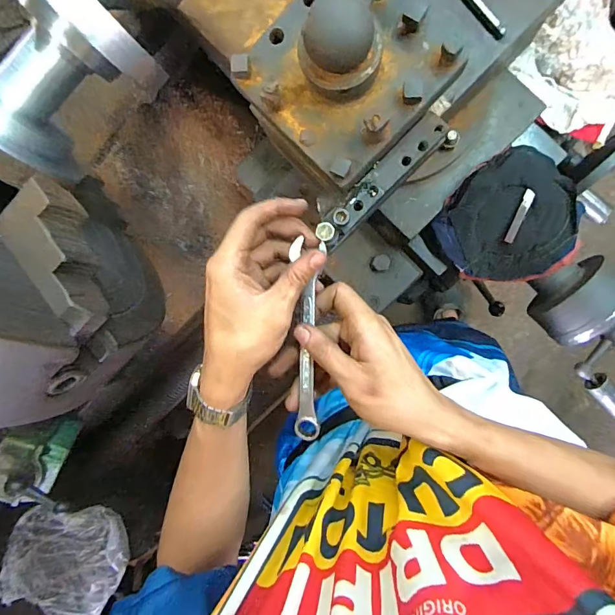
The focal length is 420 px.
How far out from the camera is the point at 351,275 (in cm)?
59.8

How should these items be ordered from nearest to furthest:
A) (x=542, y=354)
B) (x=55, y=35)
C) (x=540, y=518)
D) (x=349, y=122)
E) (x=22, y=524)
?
(x=540, y=518), (x=349, y=122), (x=55, y=35), (x=22, y=524), (x=542, y=354)

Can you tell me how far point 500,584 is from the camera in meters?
0.233

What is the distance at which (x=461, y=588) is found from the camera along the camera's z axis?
0.233 metres

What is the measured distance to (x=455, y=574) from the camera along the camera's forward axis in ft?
0.788

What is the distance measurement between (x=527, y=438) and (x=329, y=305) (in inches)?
7.38

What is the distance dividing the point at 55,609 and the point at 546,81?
109.6cm

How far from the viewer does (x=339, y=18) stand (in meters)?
0.281

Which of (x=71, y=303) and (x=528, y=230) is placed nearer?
(x=71, y=303)

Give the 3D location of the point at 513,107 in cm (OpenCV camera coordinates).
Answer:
(23.2, -22.5, 47.8)

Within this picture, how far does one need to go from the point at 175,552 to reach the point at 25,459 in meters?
0.227

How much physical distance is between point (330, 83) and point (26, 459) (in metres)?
0.508

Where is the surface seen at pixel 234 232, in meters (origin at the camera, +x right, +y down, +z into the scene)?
(-0.051, -0.053, 0.299)

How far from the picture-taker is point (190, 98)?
2.314 ft

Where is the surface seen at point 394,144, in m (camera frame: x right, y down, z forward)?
(0.073, -0.137, 0.354)

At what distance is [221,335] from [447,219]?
1.105 ft

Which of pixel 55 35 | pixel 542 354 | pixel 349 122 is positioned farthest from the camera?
pixel 542 354

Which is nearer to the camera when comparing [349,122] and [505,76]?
[349,122]

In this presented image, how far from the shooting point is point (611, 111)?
1.662 ft

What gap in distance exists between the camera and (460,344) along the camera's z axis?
0.564m

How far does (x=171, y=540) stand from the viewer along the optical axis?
39.1cm

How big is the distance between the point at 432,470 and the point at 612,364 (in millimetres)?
1444

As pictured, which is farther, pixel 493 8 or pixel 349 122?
pixel 493 8
